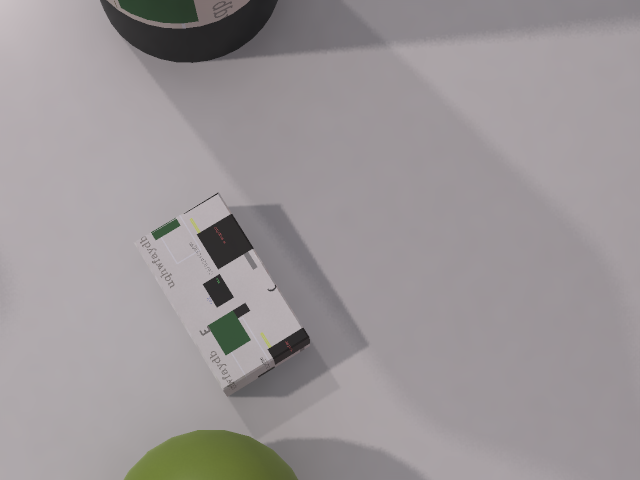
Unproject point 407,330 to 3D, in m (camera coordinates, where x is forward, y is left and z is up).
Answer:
(0.538, -0.039, -0.040)

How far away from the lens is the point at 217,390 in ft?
1.745

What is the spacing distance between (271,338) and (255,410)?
3.9cm

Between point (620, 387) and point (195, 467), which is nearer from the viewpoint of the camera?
point (195, 467)

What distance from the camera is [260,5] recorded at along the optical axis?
0.548m

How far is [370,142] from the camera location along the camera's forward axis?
0.559 meters

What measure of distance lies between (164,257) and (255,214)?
5.2 centimetres

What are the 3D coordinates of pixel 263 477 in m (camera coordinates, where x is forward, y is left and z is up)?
(0.460, 0.022, -0.090)

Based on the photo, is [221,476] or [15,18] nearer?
[221,476]

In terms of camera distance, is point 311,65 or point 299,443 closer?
point 299,443

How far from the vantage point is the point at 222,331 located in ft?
1.681

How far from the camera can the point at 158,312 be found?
54.0cm

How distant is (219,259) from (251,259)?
0.54 inches

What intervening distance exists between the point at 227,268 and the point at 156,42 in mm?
112

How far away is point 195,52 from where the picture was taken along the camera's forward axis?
1.827 feet

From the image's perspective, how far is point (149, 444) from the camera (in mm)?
526

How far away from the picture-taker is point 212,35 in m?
0.543
